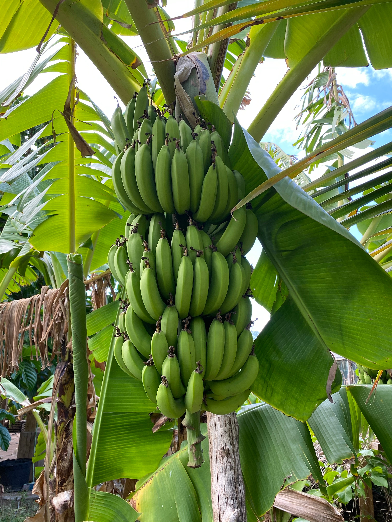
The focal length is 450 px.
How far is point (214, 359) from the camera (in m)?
0.970
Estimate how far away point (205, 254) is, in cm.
104.2
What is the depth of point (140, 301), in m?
1.027
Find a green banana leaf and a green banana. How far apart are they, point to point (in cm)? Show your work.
Green banana leaf: pixel (124, 430), depth ≈ 125.2 cm
Green banana: pixel (164, 179), depth ≈ 103.3 cm
Difference in the image plane ≈ 67.7 cm
Depth difference = 125.2 - 103.3 = 21.9 cm
Total distance = √(difference in the image plane² + depth difference²) = √(67.7² + 21.9²) = 71.2 cm
